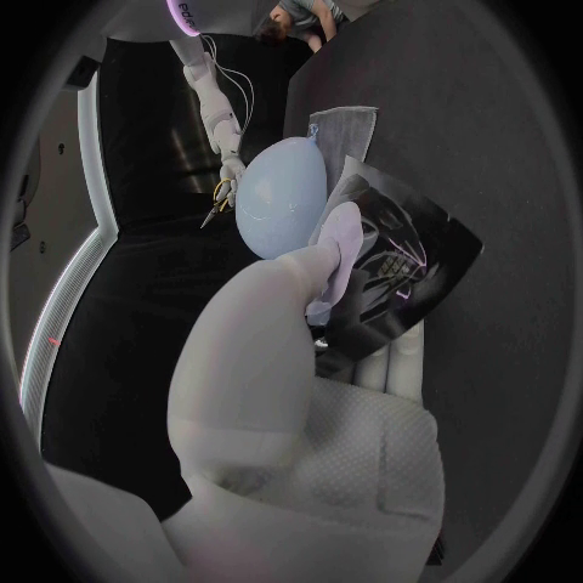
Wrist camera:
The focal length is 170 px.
**Question:** Checking: how far is the surface at <248, 152> from my camera right now?
**Answer:** 43.1 inches

**Question:** What's the distance from my viewpoint to the surface at <159, 224>?
**Answer:** 46.6 inches

**Question:** Tell me the distance between the camera and the surface at <174, 258>.
**Answer:** 40.7 inches

**Question:** For this image, determine the depth of the surface at <160, 238>.
**Answer:** 44.9 inches

**Question:** Taking depth into account, what's the distance between the surface at <160, 238> and the surface at <179, 182>?
**Answer:** 16.3 inches

**Question:** Based on this photo, what's the distance between the surface at <174, 258> and the surface at <248, 152>?
**Answer:** 33.8 inches

**Question:** From the camera, how far is the surface at <167, 238>?
**Answer:** 45.2 inches

**Question:** For the log: distance between the surface at <176, 256> and the surface at <159, 224>?
**Answer:** 19.0 inches

